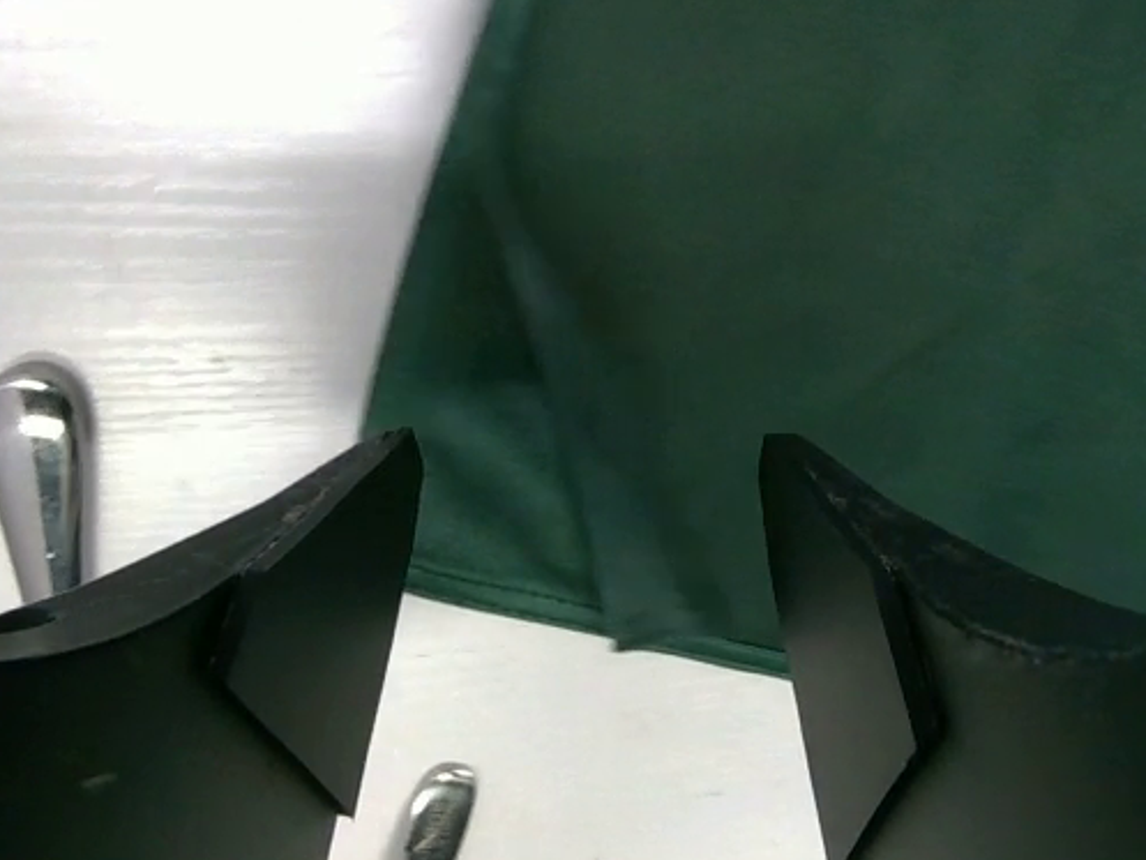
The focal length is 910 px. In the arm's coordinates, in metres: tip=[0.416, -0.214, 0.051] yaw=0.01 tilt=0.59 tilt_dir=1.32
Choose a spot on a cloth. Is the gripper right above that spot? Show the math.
Cloth: at (905, 127)
Where the gripper would land: (564, 383)
Gap right in the picture ≈ 0.066 m
Gap up in the picture ≈ 0.049 m
Picture right, in the arm's axes = (cos(yaw), sin(yaw)) = (cos(0.01), sin(0.01)) = (1.000, 0.010)
Picture up, in the arm's axes = (-sin(yaw), cos(yaw)) = (-0.010, 1.000)
Move = gap right × picture right + gap up × picture up = 0.066 × (1.000, 0.010) + 0.049 × (-0.010, 1.000) = (0.066, 0.050) m
Goal = tip + move = (0.416, -0.214) + (0.066, 0.050) = (0.482, -0.164) m
Distance to move = √(0.066² + 0.050²) = 0.083 m
Lined up (within 0.02 m)? 0.083 ≥ 0.02, so no
